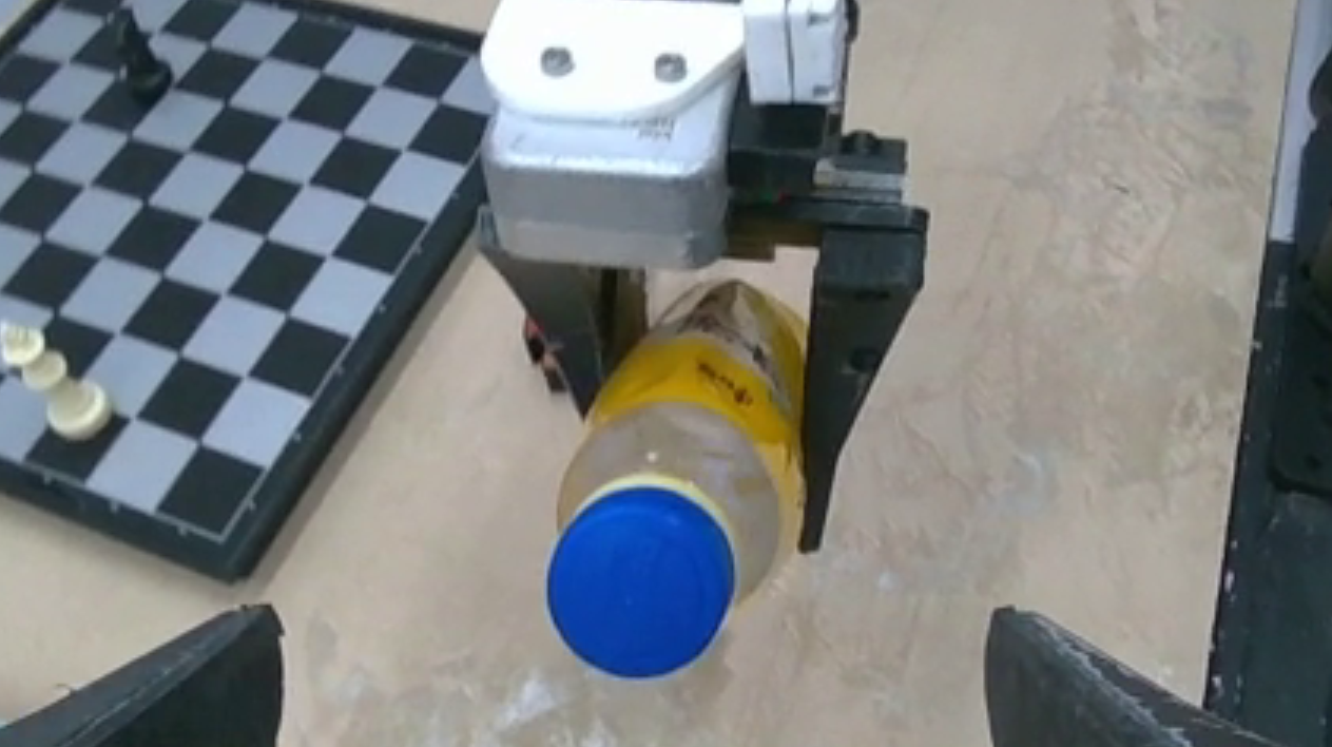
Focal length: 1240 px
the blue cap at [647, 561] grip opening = 0.030 metres.
